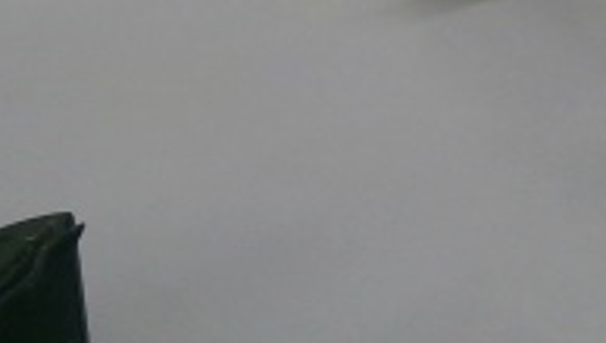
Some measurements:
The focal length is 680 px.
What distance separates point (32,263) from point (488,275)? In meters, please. 0.143 meters.
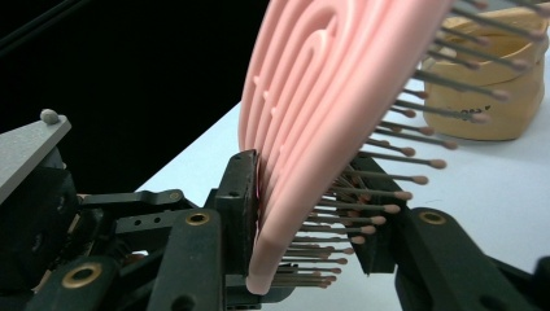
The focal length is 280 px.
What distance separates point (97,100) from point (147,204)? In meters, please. 1.059 meters.
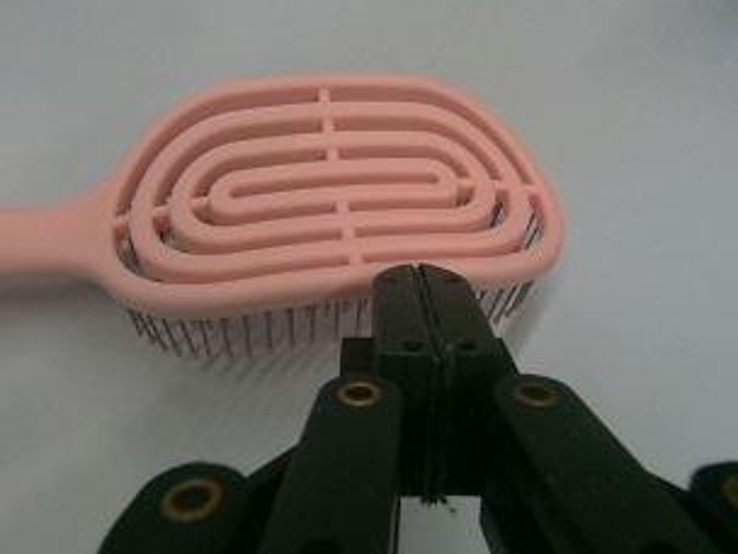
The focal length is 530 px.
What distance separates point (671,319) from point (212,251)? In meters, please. 0.136 meters.
